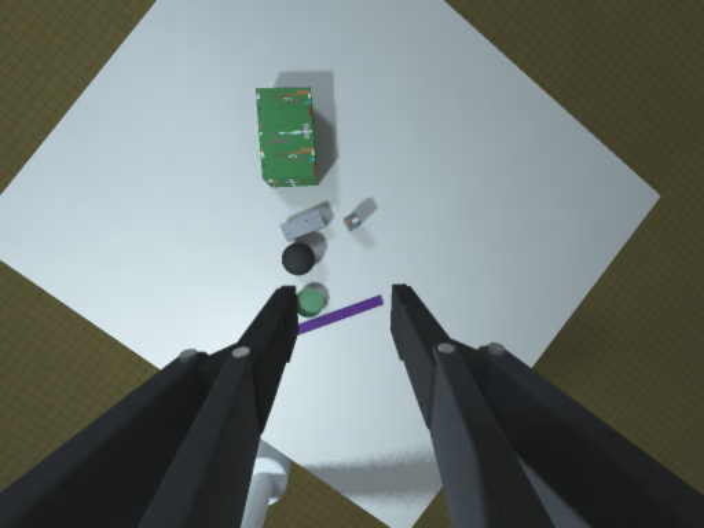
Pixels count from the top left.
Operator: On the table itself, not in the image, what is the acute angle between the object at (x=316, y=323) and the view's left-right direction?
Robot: About 19 degrees
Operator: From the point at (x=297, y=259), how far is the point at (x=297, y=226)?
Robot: About 62 millimeters
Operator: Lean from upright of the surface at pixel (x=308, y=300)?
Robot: About 89 degrees
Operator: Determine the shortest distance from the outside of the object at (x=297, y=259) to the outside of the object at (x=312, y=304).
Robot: About 26 millimeters
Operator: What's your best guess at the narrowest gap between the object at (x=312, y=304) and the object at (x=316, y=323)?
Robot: About 8 millimeters
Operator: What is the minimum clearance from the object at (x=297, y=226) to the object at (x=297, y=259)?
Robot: About 7 millimeters
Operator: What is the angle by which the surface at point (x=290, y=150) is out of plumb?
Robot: About 90 degrees
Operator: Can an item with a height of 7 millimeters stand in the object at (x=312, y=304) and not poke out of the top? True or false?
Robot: True
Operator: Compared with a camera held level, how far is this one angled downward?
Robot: About 85 degrees
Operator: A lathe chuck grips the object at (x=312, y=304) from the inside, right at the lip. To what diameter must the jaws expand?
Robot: About 50 millimeters
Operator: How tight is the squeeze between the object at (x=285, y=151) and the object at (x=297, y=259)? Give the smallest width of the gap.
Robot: About 102 millimeters
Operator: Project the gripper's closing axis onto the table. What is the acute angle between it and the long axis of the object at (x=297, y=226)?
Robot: About 22 degrees
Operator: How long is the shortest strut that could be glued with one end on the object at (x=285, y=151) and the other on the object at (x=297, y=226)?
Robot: About 47 millimeters
